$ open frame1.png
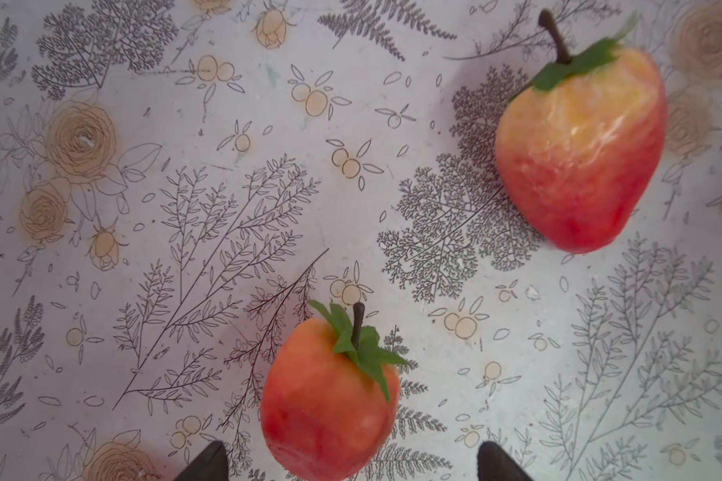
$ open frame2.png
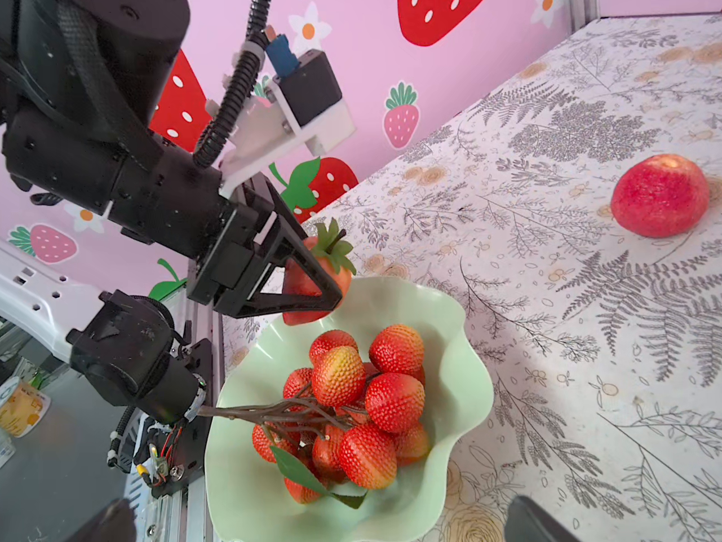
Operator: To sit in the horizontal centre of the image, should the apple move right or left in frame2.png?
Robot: left
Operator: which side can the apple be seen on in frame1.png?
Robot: right
